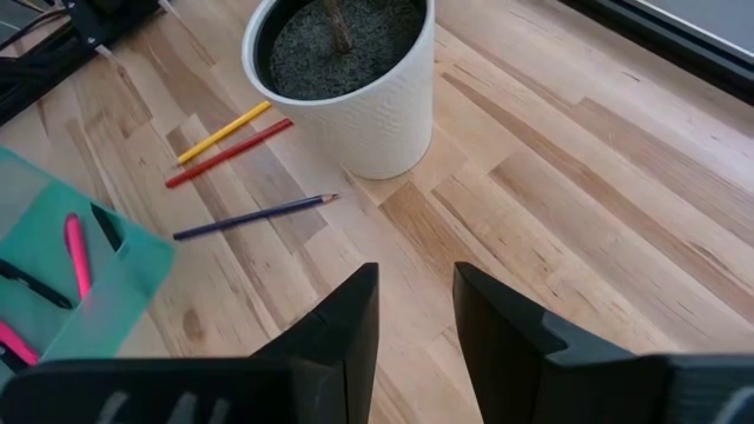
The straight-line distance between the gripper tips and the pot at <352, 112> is 15cm.
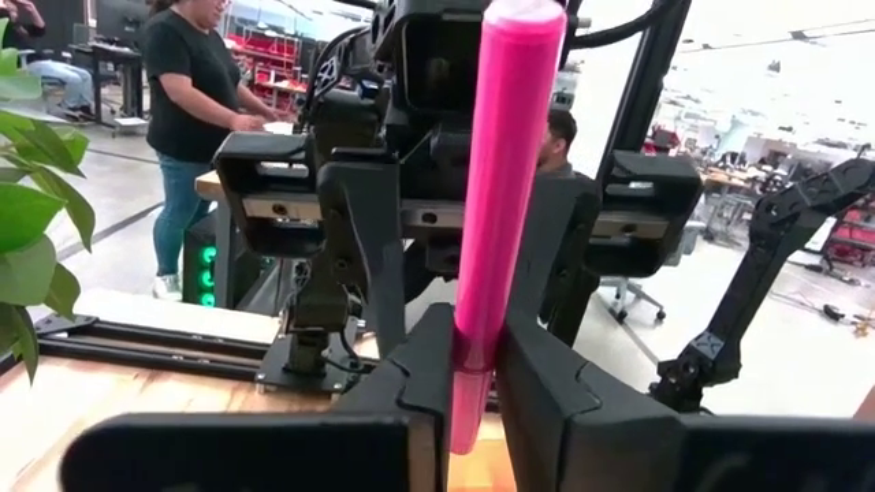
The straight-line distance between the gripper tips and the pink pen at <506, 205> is 4cm.
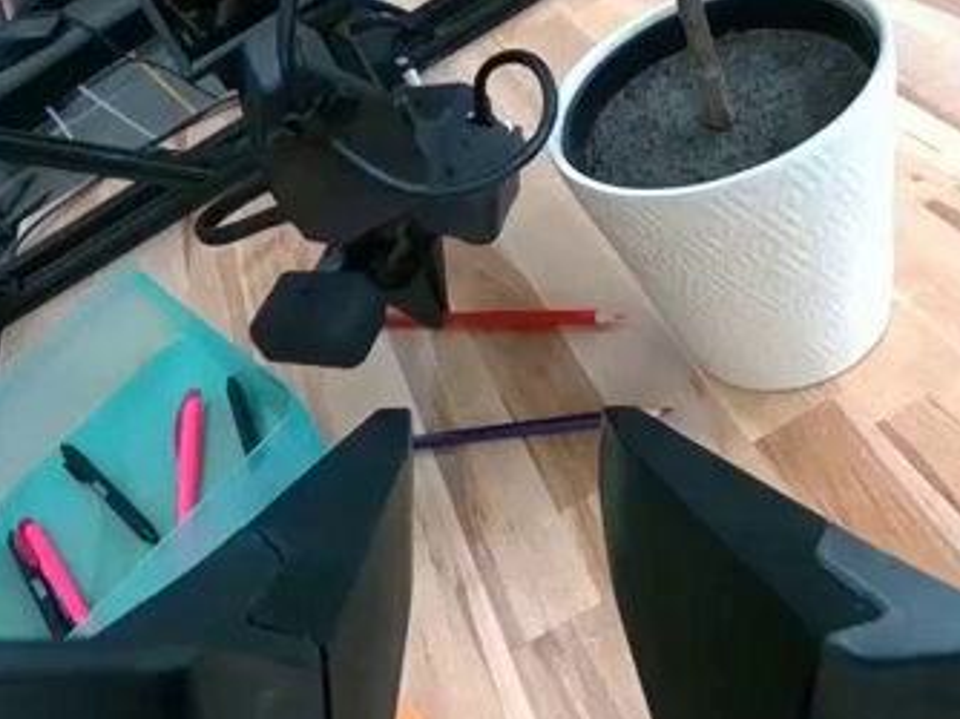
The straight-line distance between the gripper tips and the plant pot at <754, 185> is 23cm.
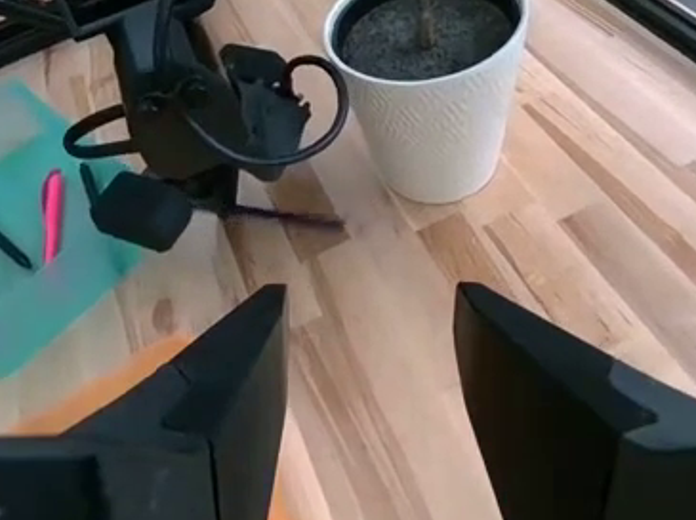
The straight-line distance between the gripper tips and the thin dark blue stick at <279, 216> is 40cm.
